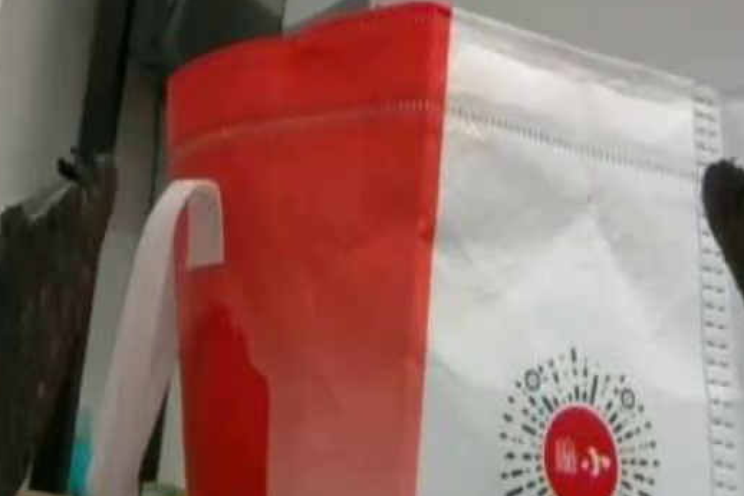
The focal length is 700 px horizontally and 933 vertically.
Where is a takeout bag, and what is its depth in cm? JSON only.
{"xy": [434, 268], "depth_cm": 20.6}
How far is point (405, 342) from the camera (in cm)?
20.2
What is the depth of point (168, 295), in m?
0.25
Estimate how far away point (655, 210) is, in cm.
21.7
